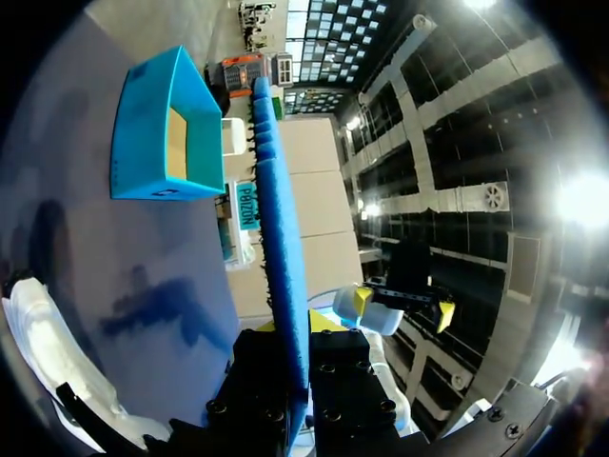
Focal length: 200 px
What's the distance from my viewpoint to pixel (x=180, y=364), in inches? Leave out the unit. 14.0
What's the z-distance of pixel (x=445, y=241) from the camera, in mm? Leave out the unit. 4036
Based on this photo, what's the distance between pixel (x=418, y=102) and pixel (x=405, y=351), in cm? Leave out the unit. 740.2
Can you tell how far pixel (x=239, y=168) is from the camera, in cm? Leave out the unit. 227.3
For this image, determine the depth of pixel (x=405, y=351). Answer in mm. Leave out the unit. 5186
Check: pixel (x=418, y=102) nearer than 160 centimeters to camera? no
